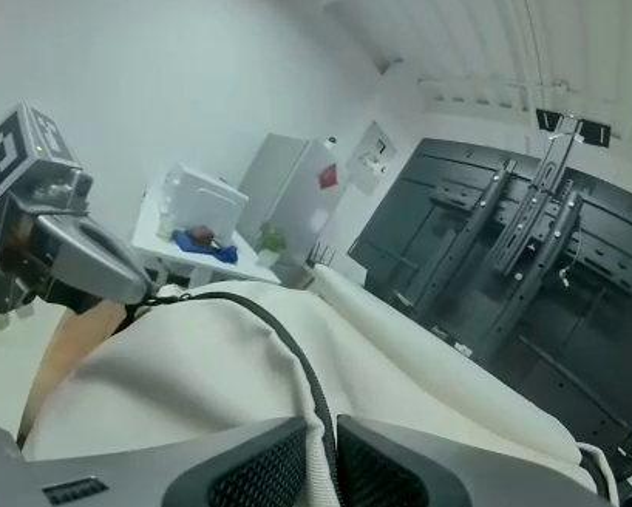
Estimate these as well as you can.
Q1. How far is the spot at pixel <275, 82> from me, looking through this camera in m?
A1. 1.71

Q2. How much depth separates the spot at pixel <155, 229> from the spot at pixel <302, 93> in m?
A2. 0.99

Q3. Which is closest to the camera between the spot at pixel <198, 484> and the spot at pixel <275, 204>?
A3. spot at pixel <198, 484>

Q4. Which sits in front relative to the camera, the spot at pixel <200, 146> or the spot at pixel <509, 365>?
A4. spot at pixel <509, 365>

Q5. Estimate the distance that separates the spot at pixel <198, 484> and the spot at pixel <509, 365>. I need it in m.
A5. 0.71

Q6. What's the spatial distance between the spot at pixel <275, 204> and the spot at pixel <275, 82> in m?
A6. 1.07

